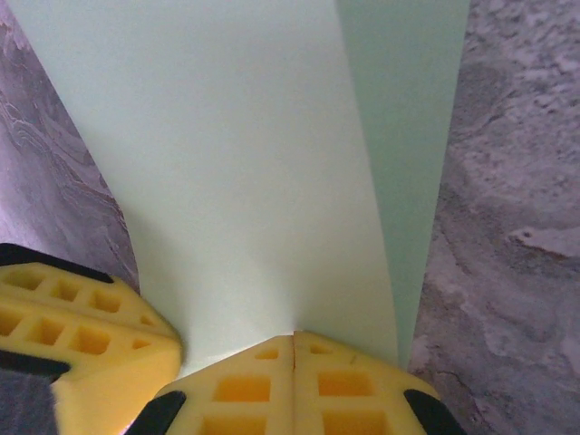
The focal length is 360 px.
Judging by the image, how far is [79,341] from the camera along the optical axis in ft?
0.347

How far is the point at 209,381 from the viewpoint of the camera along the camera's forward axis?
68mm

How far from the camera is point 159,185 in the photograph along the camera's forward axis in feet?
0.364

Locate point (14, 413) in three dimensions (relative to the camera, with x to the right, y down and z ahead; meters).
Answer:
(-0.069, 0.049, 0.088)

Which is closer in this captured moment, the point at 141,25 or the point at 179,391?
the point at 179,391

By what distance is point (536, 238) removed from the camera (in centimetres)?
5.8

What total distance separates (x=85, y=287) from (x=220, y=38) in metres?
0.094

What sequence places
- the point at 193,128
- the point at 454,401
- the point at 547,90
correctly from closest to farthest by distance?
1. the point at 547,90
2. the point at 454,401
3. the point at 193,128

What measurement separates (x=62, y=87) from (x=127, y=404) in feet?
0.377

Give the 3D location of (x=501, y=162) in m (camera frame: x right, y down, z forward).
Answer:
(0.035, -0.009, 0.058)

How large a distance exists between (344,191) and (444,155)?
0.021 meters

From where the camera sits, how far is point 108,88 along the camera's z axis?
11.5 cm

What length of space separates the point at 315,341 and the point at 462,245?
0.134ft

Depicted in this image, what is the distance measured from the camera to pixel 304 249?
0.084 m

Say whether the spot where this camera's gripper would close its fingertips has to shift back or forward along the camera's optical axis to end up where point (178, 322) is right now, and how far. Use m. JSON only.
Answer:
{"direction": "forward", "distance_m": 0.031}

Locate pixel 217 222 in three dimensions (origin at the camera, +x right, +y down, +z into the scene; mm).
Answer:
(-20, 1, 99)

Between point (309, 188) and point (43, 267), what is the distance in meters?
0.102

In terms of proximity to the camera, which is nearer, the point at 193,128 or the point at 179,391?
the point at 179,391

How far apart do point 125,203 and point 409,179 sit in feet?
0.331

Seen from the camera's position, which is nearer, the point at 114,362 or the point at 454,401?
the point at 454,401

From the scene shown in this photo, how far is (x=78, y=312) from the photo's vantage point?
0.360 ft

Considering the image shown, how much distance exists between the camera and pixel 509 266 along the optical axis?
0.061 meters

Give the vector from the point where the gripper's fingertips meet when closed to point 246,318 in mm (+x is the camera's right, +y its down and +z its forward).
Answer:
(-14, -6, 9)

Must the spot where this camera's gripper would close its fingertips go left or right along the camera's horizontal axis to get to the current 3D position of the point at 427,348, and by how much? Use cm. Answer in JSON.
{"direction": "right", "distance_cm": 2.7}

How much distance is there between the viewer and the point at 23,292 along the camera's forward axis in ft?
0.351

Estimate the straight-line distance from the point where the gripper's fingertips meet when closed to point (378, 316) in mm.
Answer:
28

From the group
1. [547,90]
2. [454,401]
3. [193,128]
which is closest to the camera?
[547,90]
